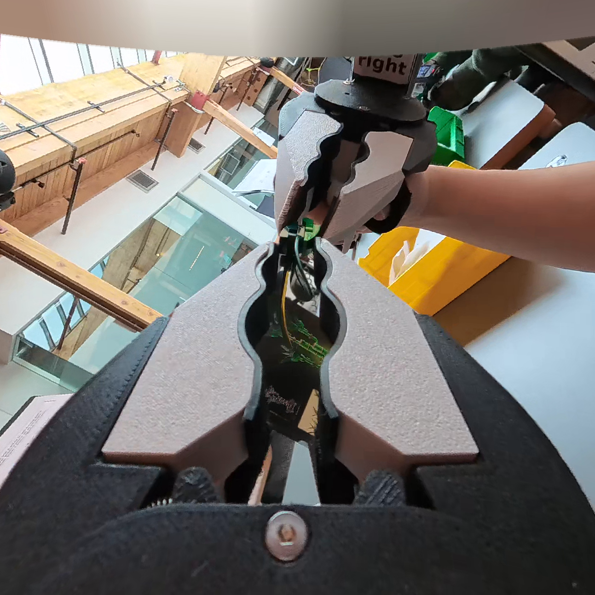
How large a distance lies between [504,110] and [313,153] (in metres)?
0.838

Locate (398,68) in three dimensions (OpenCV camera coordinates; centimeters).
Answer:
(6.6, -14.9, 23.2)

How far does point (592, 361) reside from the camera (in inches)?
14.63

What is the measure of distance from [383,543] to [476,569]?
0.038 feet

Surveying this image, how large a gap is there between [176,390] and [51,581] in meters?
0.033

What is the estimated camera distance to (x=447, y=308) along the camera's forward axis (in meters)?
0.629

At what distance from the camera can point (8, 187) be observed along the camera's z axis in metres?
3.110

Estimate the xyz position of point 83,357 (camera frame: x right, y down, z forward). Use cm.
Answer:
(-240.0, 65.3, 421.0)

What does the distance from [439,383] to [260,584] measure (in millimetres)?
49

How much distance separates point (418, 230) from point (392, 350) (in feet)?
2.348

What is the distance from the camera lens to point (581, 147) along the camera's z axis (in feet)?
1.793

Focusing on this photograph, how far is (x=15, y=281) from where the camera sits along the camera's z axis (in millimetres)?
4241

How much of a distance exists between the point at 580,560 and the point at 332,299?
67 millimetres

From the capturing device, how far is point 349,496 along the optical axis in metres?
0.506

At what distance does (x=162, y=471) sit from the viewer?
6.4 cm

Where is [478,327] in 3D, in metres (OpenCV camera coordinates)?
(0.261, 0.041, 0.537)

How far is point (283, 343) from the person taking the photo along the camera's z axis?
0.614m

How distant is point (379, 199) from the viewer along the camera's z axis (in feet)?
0.566
